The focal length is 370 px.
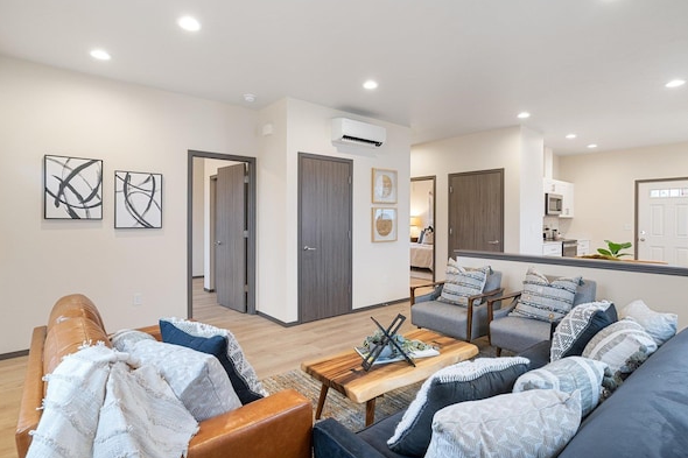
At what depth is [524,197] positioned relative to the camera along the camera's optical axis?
559 cm

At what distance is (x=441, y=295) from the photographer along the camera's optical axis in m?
3.94

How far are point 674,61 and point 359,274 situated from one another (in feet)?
13.1

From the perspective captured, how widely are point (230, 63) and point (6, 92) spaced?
199 cm

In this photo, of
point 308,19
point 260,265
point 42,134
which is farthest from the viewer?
point 260,265

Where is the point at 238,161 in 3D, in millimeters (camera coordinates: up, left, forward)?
(879, 1367, 4779)

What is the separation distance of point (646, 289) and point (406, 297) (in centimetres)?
319

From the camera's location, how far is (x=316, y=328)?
14.3 ft

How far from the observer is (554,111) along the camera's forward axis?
4842 millimetres

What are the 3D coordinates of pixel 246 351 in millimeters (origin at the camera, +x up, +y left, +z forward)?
(-1186, 940, 3568)

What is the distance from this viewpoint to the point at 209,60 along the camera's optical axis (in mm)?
3352

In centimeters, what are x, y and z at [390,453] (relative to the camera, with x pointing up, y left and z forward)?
(-79, -16, 128)

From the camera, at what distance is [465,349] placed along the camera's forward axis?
2496 mm

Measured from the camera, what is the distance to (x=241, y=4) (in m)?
2.50

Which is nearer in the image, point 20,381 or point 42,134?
point 20,381

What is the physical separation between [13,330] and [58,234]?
3.05 ft

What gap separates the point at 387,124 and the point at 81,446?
5076 mm

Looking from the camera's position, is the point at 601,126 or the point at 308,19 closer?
the point at 308,19

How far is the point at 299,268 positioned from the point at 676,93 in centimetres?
486

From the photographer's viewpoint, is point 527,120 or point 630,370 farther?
point 527,120

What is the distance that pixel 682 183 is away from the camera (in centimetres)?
664

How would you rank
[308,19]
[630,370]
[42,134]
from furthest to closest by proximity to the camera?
[42,134]
[308,19]
[630,370]

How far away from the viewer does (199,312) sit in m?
5.09
